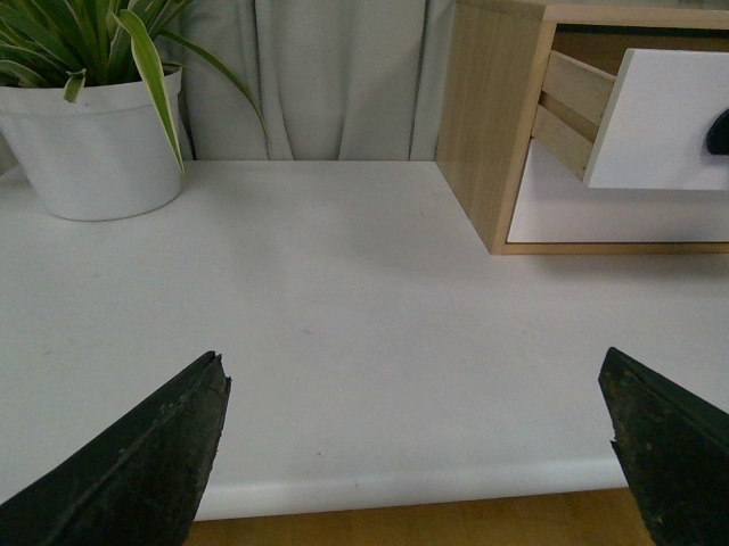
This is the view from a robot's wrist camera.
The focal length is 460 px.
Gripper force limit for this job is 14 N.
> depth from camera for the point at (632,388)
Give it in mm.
About 87 mm.
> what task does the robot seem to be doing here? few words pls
Opening or closing a drawer
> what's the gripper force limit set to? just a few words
14 N
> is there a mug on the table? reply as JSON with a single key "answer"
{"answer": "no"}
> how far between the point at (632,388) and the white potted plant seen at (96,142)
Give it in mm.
About 467 mm.
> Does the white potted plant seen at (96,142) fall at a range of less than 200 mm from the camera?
No.
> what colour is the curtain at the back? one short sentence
The curtain is grey.
